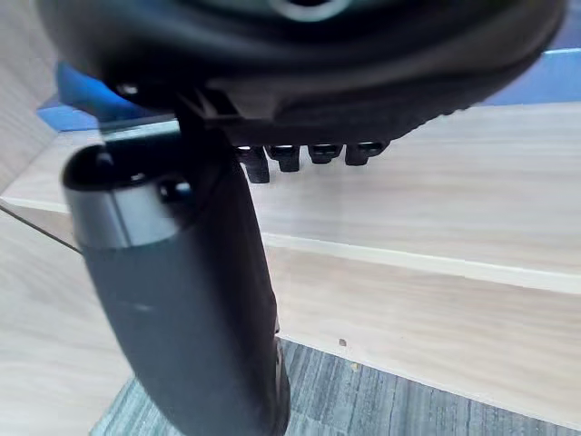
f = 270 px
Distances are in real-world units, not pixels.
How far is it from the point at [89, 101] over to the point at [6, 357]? 62.2 cm.
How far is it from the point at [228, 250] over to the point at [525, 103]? 20.5 cm.
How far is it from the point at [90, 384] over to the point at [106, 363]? 4.7 cm.
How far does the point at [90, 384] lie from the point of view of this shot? 57.4 cm.
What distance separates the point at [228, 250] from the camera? 6.1 cm.
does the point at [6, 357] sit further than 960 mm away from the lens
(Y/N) N.
